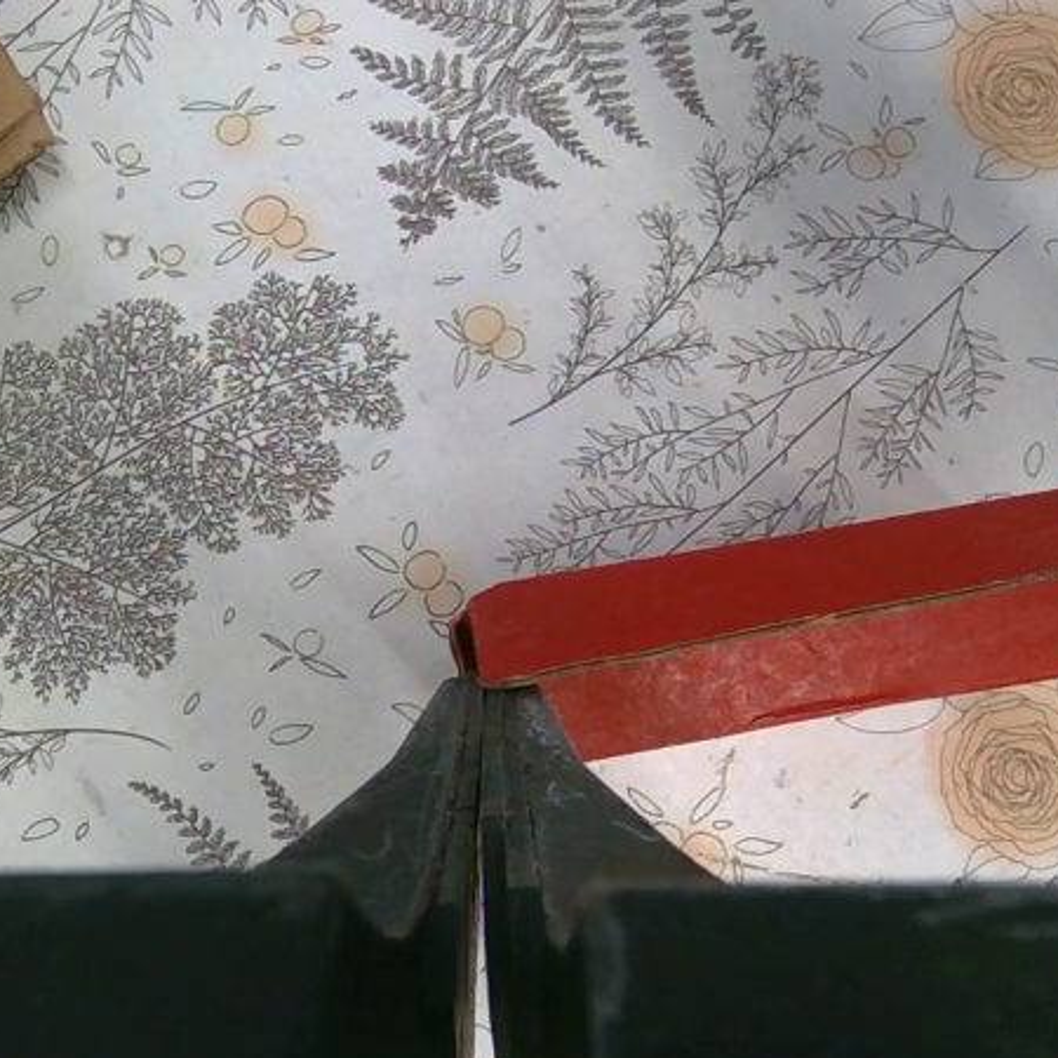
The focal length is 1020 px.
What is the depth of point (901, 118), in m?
0.254
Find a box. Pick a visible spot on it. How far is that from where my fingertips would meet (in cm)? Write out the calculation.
Where the fingertips would meet: at (497, 703), depth: about 14.9 cm
Box: at (664, 621), depth: about 14.1 cm
Ahead = object depth - fingertip depth = 14.1 - 14.9 = -0.8 cm
Right of the fingertips: about 2.3 cm
Down from the fingertips: about -1.2 cm
Total distance = sqrt(ahead^2 + right^2 + down^2) = sqrt((-0.8)^2 + 2.3^2 + (-1.2)^2) = 2.7 cm
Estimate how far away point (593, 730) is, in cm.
15.4
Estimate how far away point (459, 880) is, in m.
0.079
